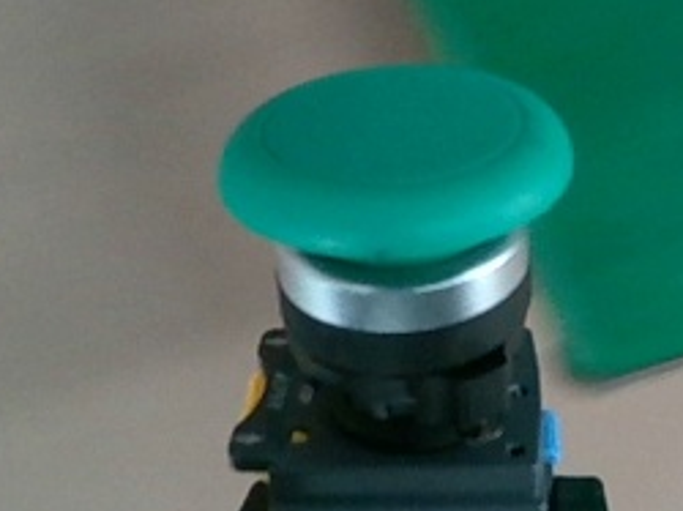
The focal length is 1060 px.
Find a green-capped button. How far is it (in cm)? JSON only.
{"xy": [381, 165], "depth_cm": 11.2}
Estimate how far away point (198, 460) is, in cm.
34.0
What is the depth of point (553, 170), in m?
0.113
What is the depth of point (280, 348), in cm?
12.9
